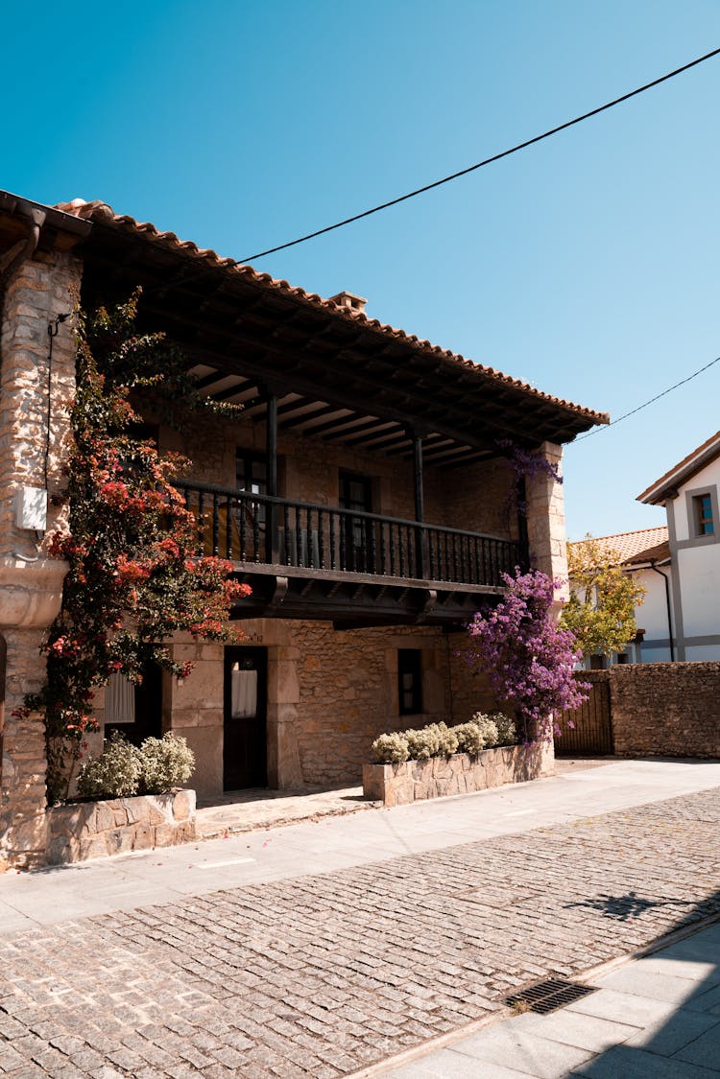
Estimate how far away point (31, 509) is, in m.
6.965
